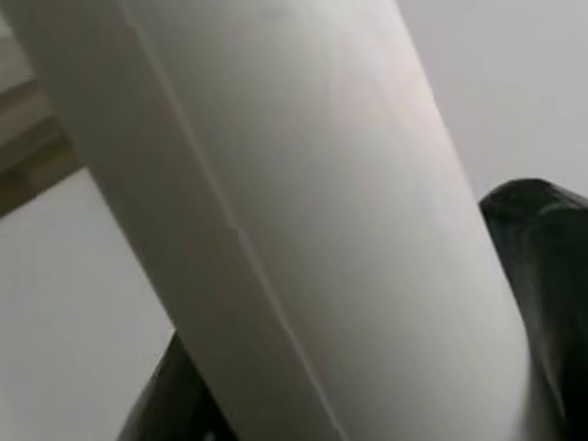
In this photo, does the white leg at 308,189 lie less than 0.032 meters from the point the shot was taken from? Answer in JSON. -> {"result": false}
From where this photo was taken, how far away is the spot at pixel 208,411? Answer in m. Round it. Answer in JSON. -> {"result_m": 0.06}
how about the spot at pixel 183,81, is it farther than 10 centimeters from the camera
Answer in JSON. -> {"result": false}
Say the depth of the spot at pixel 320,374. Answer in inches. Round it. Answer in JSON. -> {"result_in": 2}
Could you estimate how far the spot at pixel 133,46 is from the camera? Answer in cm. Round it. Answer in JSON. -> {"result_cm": 6}
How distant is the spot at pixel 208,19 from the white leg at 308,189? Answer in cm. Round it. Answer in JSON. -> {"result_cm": 2}
